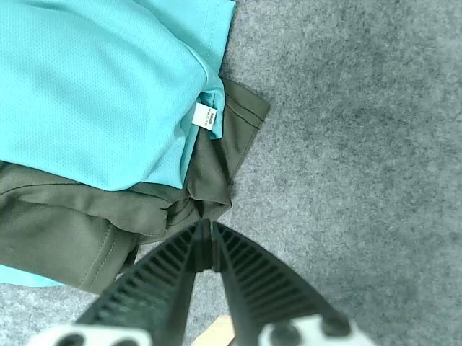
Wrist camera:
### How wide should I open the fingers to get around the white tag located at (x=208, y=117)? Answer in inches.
0.5 inches

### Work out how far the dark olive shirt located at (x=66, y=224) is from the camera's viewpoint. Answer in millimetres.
185 millimetres

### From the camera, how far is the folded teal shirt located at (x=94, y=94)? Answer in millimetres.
169 millimetres

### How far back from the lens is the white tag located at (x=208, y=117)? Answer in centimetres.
19.4 centimetres

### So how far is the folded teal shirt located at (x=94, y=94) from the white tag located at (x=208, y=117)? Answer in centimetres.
6.2 centimetres

